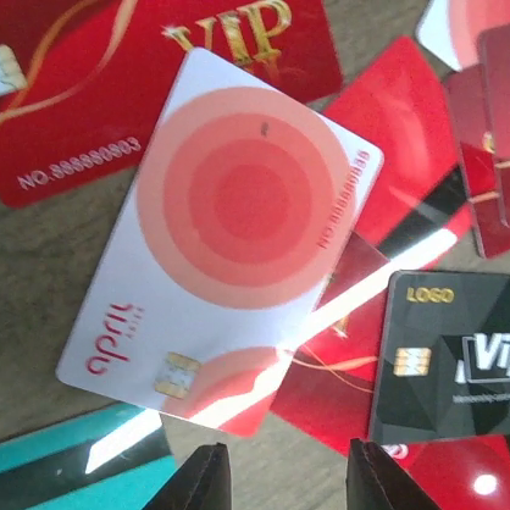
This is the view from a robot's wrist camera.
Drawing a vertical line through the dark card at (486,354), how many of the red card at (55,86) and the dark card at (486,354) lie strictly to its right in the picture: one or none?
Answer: None.
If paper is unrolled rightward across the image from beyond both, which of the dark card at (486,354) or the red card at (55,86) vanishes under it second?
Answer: The dark card.
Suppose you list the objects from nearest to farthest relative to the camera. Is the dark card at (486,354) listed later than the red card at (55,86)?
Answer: Yes.
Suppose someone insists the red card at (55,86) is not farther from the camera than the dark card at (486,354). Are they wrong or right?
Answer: Right.
